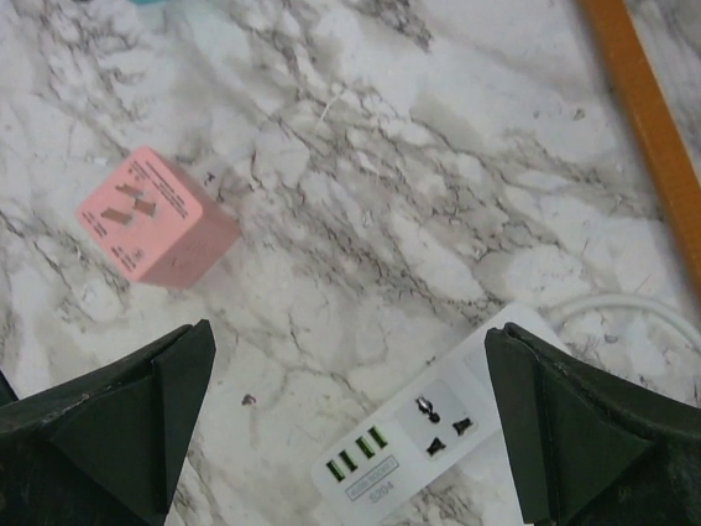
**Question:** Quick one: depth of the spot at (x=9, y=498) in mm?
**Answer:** 67 mm

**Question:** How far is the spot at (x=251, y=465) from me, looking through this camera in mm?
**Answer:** 313 mm

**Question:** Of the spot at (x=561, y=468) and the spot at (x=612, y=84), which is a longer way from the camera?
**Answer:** the spot at (x=612, y=84)

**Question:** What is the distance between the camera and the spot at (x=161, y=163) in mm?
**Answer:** 283 mm

